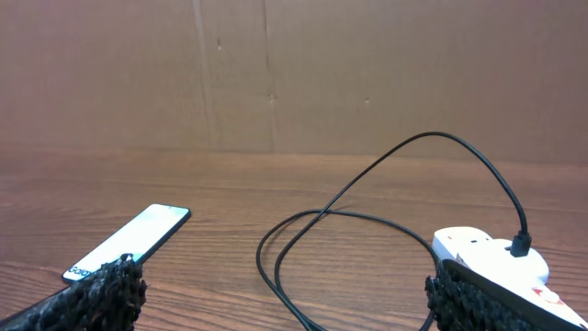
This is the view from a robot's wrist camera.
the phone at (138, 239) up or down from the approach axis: down
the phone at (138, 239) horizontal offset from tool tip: 20.5cm left
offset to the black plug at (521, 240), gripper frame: 20.4cm right, 10.0cm down, 14.0cm forward
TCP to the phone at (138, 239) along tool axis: 24.4cm
